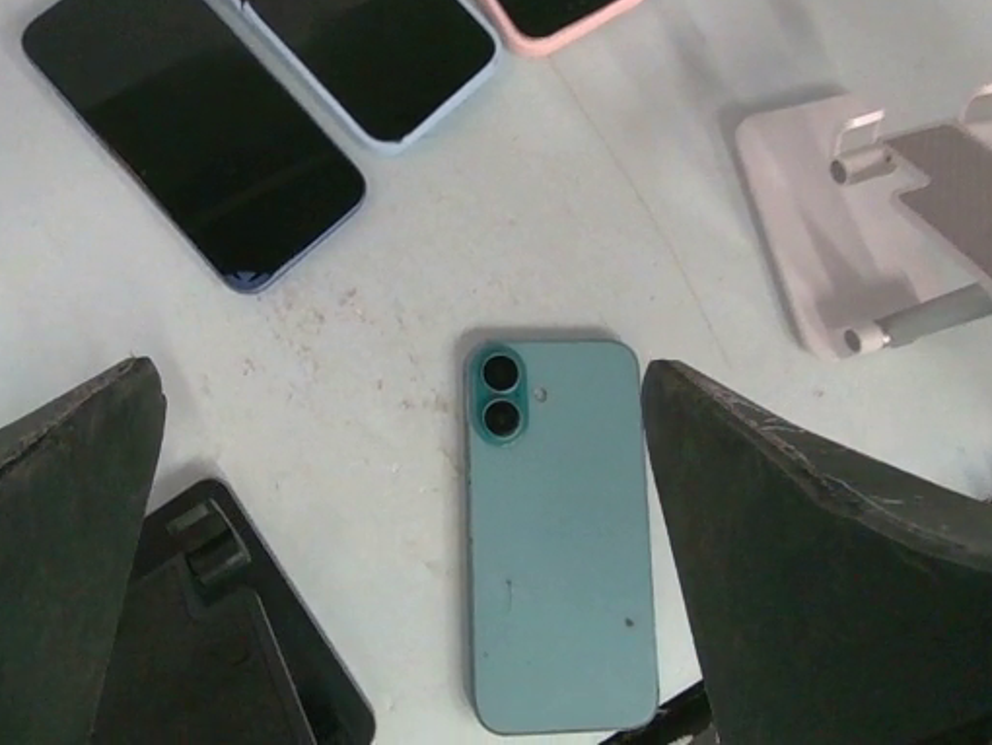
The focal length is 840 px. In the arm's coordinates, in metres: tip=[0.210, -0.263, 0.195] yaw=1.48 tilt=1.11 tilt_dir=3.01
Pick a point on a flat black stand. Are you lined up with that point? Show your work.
Flat black stand: at (220, 629)
Going straight down, the gripper lands at: (355, 432)
Error right in the image ≈ -0.040 m
Error up in the image ≈ -0.059 m
Image right, in the arm's axes = (cos(yaw), sin(yaw)) = (cos(1.48), sin(1.48)) = (0.091, 0.996)
Image up, in the arm's axes = (-sin(yaw), cos(yaw)) = (-0.996, 0.091)
Move = error right × image right + error up × image up = -0.040 × (0.091, 0.996) + (-0.059) × (-0.996, 0.091) = (0.055, -0.045) m
New position = tip + move = (0.210, -0.263) + (0.055, -0.045) = (0.265, -0.308) m
Length of the move = √(0.055² + (-0.045)²) = 0.071 m
Lined up (within 0.02 m)? 0.071 ≥ 0.02, so no
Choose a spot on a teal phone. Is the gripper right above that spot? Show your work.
Teal phone: at (561, 532)
Going straight down, the gripper lands at: (355, 432)
Error right in the image ≈ 0.080 m
Error up in the image ≈ -0.038 m
Image right, in the arm's axes = (cos(yaw), sin(yaw)) = (cos(1.48), sin(1.48)) = (0.091, 0.996)
Image up, in the arm's axes = (-sin(yaw), cos(yaw)) = (-0.996, 0.091)
Move = error right × image right + error up × image up = 0.080 × (0.091, 0.996) + (-0.038) × (-0.996, 0.091) = (0.045, 0.076) m
New position = tip + move = (0.210, -0.263) + (0.045, 0.076) = (0.255, -0.187) m
Length of the move = √(0.045² + 0.076²) = 0.088 m
Lined up (within 0.02 m)? 0.088 ≥ 0.02, so no
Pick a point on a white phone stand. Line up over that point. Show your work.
White phone stand: at (969, 211)
Going straight down, the gripper lands at: (355, 432)
Error right in the image ≈ 0.193 m
Error up in the image ≈ 0.066 m
Image right, in the arm's axes = (cos(yaw), sin(yaw)) = (cos(1.48), sin(1.48)) = (0.091, 0.996)
Image up, in the arm's axes = (-sin(yaw), cos(yaw)) = (-0.996, 0.091)
Move = error right × image right + error up × image up = 0.193 × (0.091, 0.996) + 0.066 × (-0.996, 0.091) = (-0.048, 0.198) m
New position = tip + move = (0.210, -0.263) + (-0.048, 0.198) = (0.162, -0.065) m
Length of the move = √((-0.048)² + 0.198²) = 0.204 m
Lined up already (within 0.02 m)? 0.204 ≥ 0.02, so no
